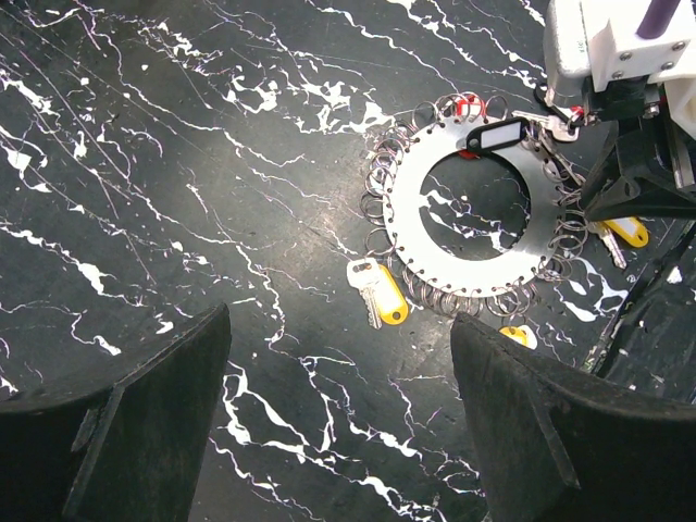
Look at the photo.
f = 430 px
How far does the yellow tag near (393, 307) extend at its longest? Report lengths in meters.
0.046 m
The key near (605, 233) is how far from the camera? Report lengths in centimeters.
32.5 cm
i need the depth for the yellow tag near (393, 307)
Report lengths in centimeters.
32.0 cm
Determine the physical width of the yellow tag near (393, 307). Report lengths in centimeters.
2.0 cm
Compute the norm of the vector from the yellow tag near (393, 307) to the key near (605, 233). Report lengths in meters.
0.174 m
